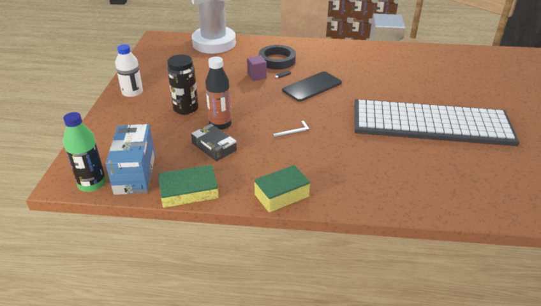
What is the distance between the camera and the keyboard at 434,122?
111.5 cm

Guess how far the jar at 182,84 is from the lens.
110.7 cm

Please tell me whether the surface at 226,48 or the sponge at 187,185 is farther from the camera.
the surface at 226,48

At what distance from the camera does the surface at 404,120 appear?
111.8 cm

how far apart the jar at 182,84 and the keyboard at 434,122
58.4 cm

